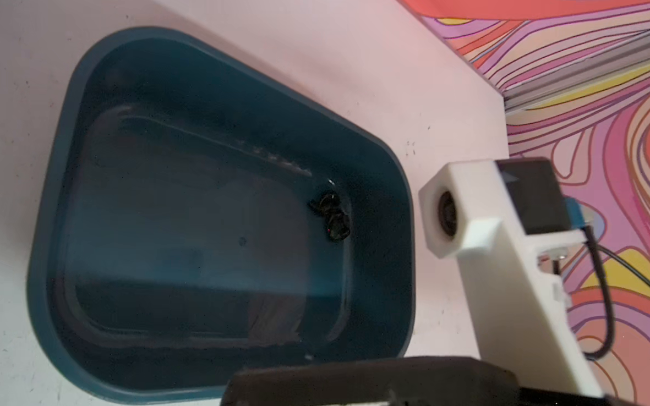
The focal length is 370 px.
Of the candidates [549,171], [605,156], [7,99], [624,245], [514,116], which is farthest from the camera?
[514,116]

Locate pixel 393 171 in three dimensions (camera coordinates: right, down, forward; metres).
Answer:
(0.057, -0.024, 0.312)

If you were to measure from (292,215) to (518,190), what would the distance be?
181mm

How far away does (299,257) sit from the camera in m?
0.29

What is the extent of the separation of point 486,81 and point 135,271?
2.059 ft

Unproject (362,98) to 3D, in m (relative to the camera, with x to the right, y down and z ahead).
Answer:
(0.039, -0.103, 0.396)

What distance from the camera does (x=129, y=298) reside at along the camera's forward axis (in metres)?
0.20

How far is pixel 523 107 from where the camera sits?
2.421 ft

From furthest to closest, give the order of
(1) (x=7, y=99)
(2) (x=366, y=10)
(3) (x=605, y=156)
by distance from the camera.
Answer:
(3) (x=605, y=156) → (2) (x=366, y=10) → (1) (x=7, y=99)

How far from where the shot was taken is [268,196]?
0.930 feet

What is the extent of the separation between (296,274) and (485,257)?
16.6 centimetres

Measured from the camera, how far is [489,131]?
24.46 inches

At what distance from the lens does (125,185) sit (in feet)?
0.70

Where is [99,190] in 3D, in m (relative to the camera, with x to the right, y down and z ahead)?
(-0.127, -0.006, 0.203)

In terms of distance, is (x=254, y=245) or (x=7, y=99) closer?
(x=7, y=99)

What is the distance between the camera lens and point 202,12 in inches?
10.79

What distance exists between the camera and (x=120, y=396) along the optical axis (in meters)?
0.14

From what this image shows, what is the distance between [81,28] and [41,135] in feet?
0.22

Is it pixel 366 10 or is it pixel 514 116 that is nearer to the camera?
pixel 366 10

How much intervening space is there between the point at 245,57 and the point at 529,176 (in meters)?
0.23

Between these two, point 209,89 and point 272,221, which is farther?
point 272,221

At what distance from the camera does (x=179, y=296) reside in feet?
0.73

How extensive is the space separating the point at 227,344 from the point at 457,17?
21.40 inches
